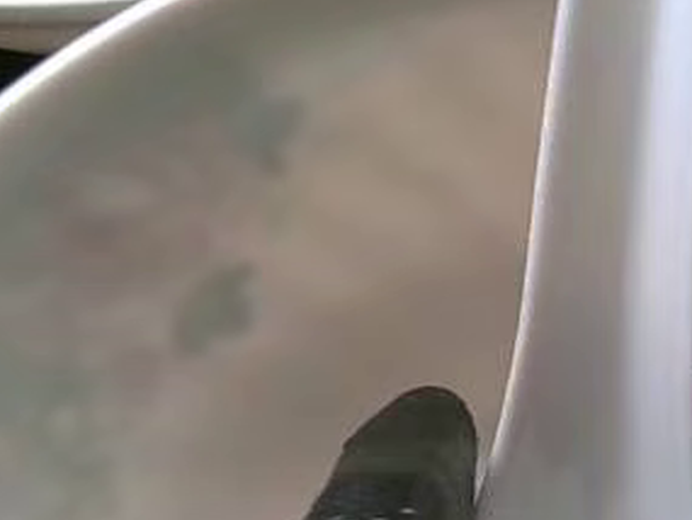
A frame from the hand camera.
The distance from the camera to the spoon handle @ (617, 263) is four inches.
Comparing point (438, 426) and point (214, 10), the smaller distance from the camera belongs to point (438, 426).
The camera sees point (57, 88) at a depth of four inches.
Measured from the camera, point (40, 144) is four inches away.
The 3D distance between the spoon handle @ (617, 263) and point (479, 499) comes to one inch.
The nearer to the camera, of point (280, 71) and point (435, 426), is point (435, 426).
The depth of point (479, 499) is four inches.
